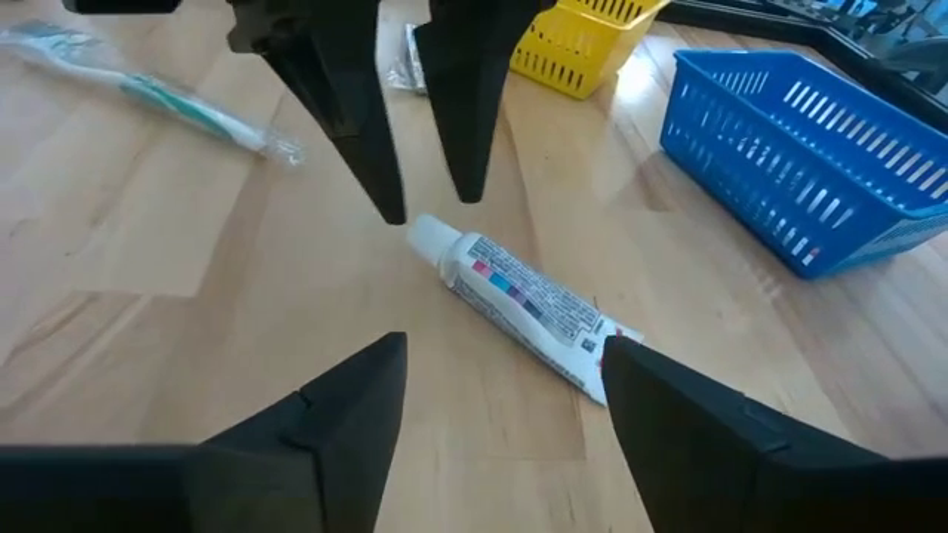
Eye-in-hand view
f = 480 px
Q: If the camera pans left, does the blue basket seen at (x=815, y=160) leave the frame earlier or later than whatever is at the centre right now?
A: Earlier.
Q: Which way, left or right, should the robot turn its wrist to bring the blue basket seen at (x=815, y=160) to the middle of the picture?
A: Right.
